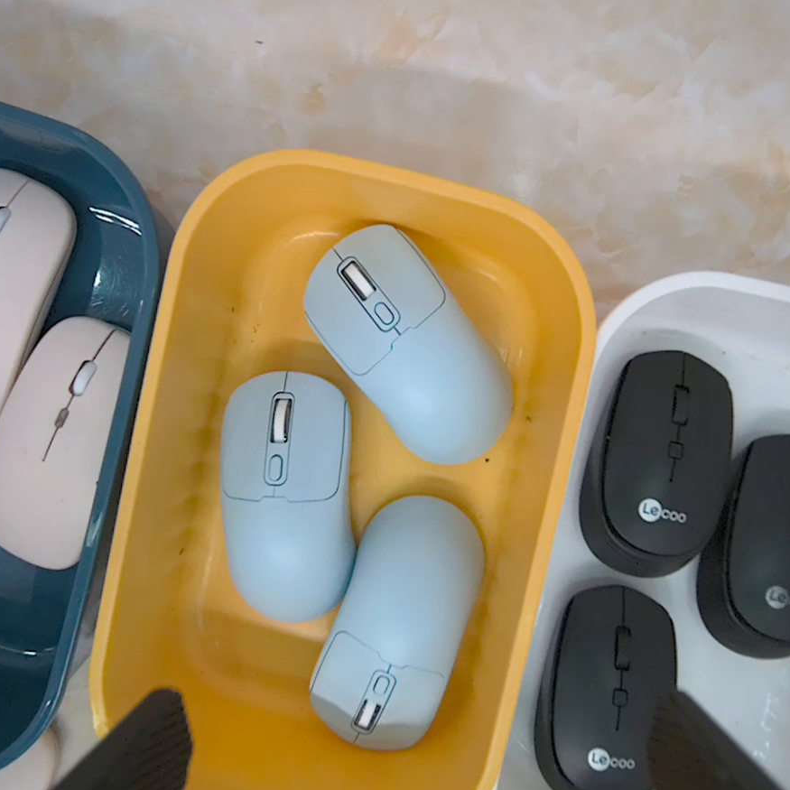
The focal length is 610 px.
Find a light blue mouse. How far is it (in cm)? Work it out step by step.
Location: (285, 420)
Edge pixels: (221, 499), (347, 494)
Span in pixels = sqrt((347 - 221)^2 + (499 - 494)^2) = 126 px
Physical span: about 5.5 cm
Depth = focal length * physical span / span in pixels = 610 * 5.5 / 126 = 26.6 cm
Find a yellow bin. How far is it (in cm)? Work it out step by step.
Location: (279, 781)
Edge pixels: (129, 458), (549, 553)
Span in pixels = sqrt((549 - 129)^2 + (553 - 458)^2) = 431 px
Physical span: about 16.3 cm
Depth = focal length * physical span / span in pixels = 610 * 16.3 / 431 = 23.1 cm
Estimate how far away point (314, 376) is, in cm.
27.7
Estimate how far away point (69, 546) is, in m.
0.267
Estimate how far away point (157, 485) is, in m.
0.247
